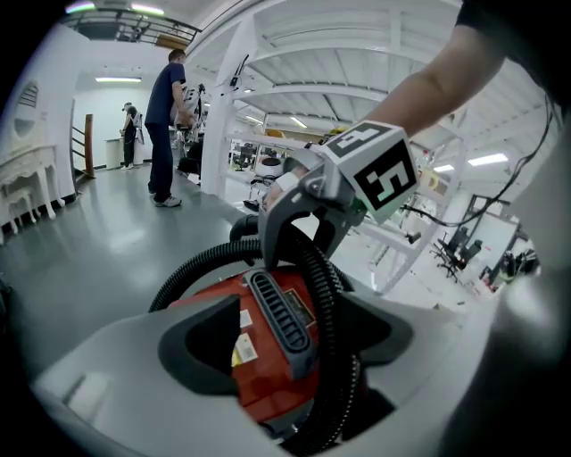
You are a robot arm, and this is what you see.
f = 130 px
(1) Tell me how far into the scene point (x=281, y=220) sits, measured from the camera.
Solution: approx. 14.3 cm
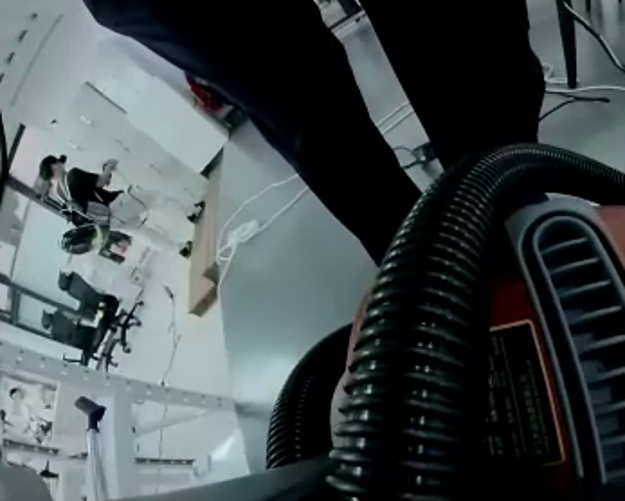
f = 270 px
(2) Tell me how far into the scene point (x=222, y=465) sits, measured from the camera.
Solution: approx. 95.7 cm
